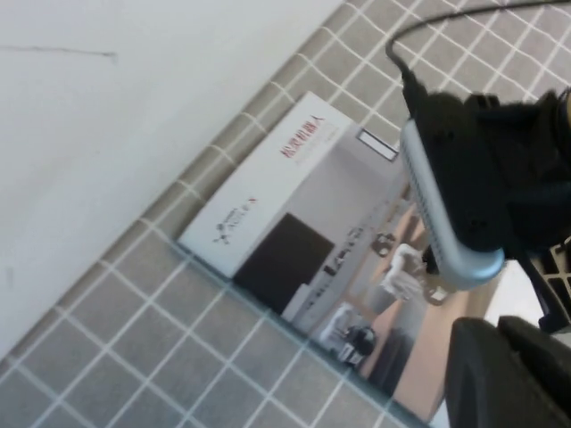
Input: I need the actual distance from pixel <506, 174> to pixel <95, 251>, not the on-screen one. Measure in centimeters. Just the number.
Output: 33
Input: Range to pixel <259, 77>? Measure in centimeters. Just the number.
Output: 54
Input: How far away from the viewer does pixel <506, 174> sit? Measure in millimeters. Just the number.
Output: 279
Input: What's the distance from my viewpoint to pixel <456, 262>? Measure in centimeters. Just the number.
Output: 26
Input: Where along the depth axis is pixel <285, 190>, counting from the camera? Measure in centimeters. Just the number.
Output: 54
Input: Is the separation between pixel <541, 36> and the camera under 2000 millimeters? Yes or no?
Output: Yes
